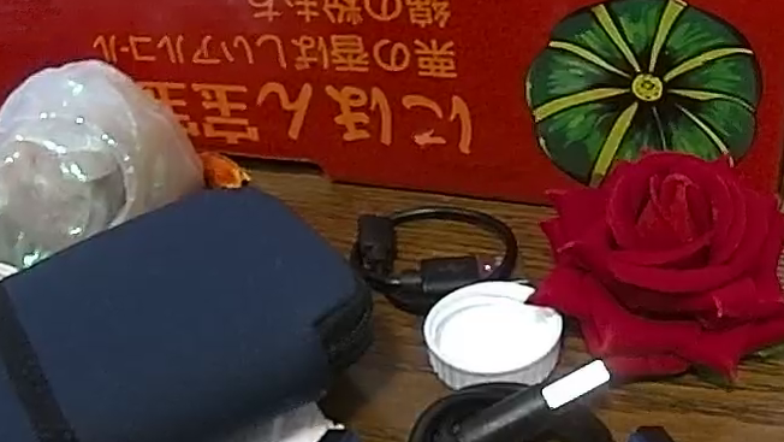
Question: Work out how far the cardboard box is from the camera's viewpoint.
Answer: ~23.2 centimeters

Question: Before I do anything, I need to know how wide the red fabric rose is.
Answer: ~5.0 centimeters

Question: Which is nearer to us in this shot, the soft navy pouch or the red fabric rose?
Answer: the soft navy pouch

